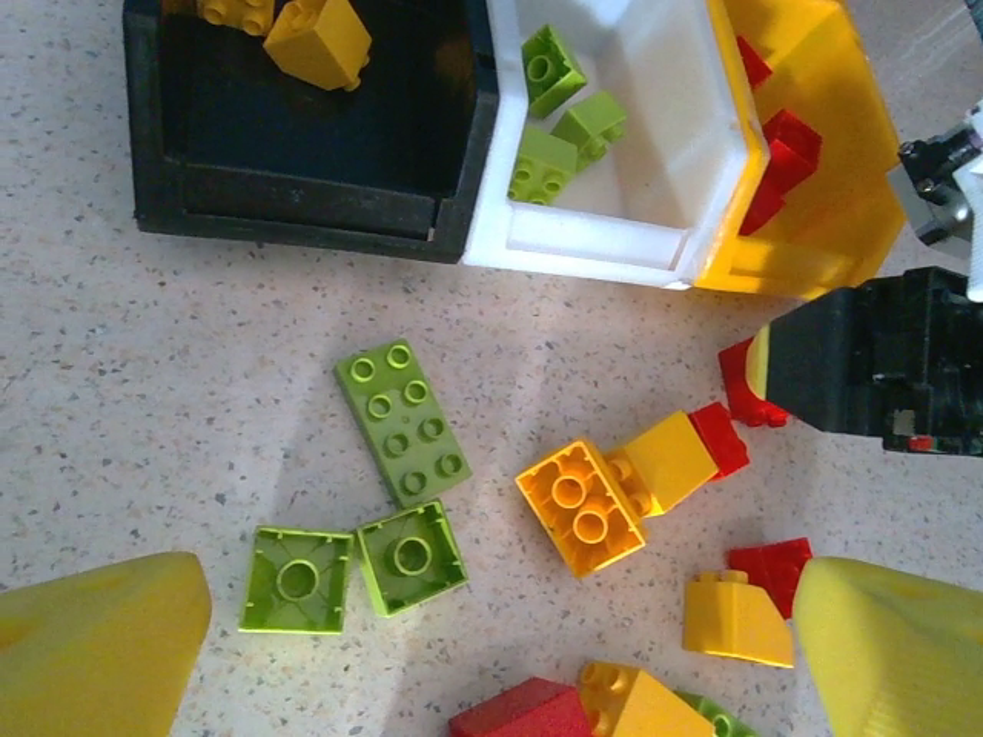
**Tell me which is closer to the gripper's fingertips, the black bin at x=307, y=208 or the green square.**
the green square

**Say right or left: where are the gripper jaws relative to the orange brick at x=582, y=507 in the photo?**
left

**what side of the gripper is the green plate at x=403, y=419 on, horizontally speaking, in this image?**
left

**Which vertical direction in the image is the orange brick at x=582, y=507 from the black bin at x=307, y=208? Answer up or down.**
down

